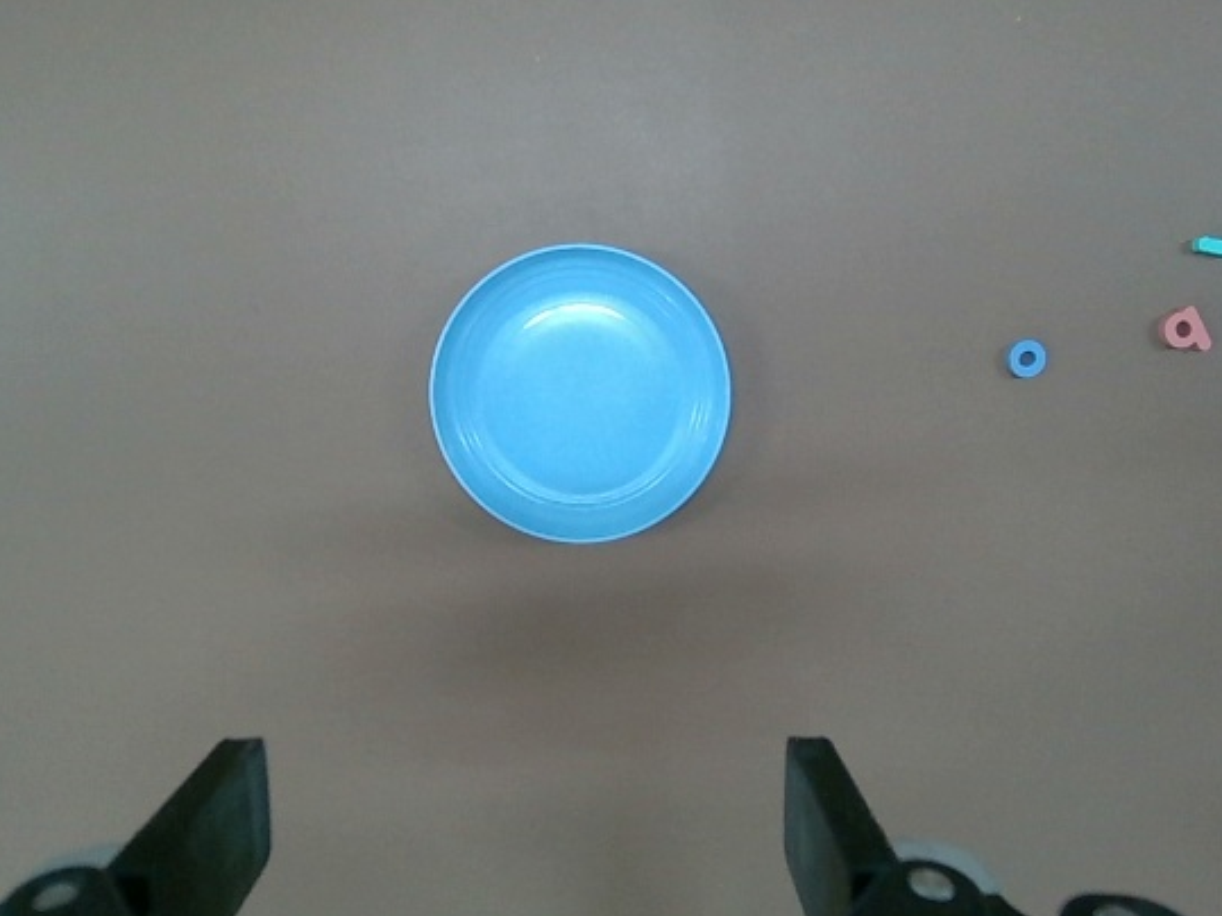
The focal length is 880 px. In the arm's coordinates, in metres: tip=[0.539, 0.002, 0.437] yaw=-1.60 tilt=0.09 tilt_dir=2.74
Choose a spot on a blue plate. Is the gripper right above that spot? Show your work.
Blue plate: pixel (581, 370)
Spot straight below the gripper: (592, 404)
Error right in the image: about -0.007 m
Error up in the image: about 0.023 m
Image right, in the arm's axes = (cos(yaw), sin(yaw)) = (cos(-1.60), sin(-1.60)) = (-0.029, -1.000)
Image up, in the arm's axes = (-sin(yaw), cos(yaw)) = (1.000, -0.029)
Move = error right * image right + error up * image up = -0.007 * (-0.029, -1.000) + 0.023 * (1.000, -0.029) = (0.023, 0.006) m
New position = tip + move = (0.539, 0.002) + (0.023, 0.006) = (0.562, 0.008) m
Length of the move = sqrt(0.023^2 + 0.006^2) = 0.024 m
Lined up (within 0.02 m)? 0.024 >= 0.02, so no
